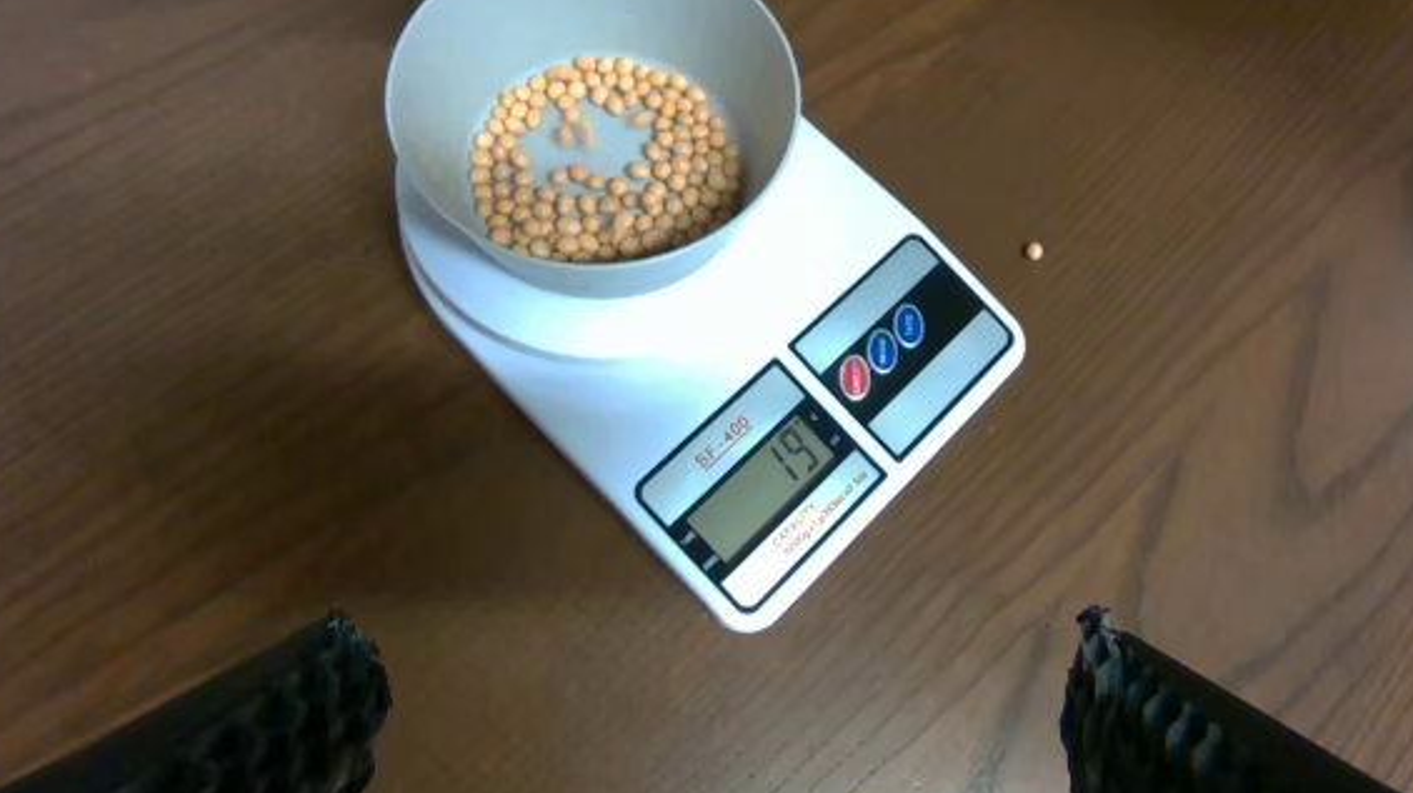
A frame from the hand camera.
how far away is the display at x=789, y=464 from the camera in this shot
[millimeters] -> 272 millimeters.
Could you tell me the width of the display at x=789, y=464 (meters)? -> Looks like 0.020 meters.
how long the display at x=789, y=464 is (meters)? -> About 0.050 meters.
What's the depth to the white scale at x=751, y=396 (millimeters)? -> 275 millimeters or so.
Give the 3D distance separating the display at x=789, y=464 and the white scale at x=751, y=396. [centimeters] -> It's about 2.6 centimeters.
